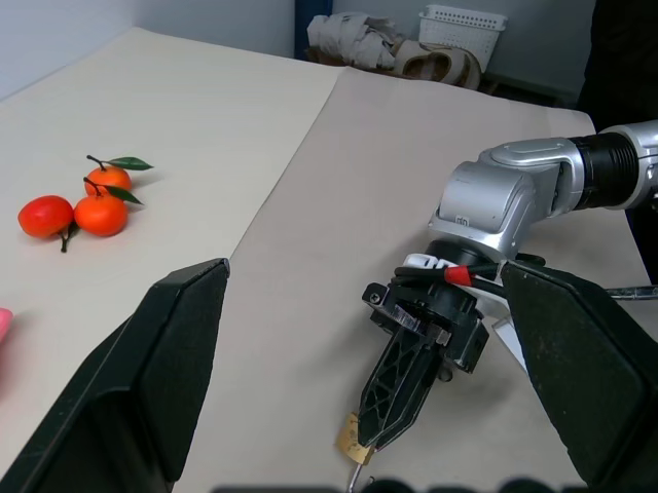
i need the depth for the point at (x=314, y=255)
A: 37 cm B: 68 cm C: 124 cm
A
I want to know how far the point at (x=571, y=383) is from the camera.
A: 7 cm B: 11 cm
A
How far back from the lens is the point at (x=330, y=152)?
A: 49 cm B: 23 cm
A
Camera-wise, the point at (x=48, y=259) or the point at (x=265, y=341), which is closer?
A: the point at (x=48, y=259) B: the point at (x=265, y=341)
B
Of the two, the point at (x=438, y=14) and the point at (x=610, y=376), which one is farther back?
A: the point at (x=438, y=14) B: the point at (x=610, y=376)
A
